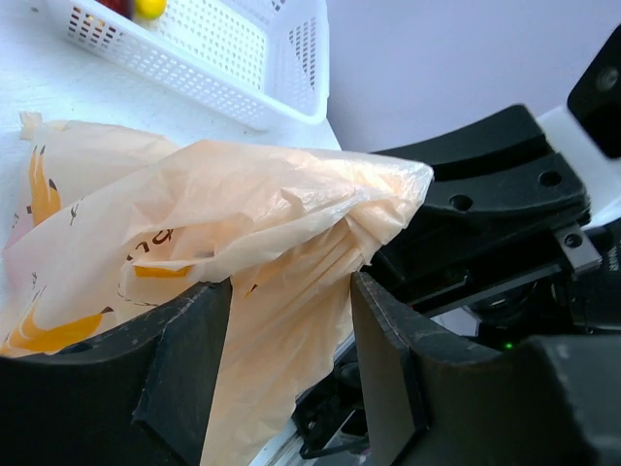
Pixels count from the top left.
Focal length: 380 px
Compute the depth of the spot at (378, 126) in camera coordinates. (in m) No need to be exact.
0.67 meters.

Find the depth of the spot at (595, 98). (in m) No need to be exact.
0.15 meters.

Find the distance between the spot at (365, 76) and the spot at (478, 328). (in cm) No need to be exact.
52 centimeters.

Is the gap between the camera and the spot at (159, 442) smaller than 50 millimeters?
No.

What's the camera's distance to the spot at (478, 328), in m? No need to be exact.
0.26 meters.

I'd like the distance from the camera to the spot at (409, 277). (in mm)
161 millimeters.

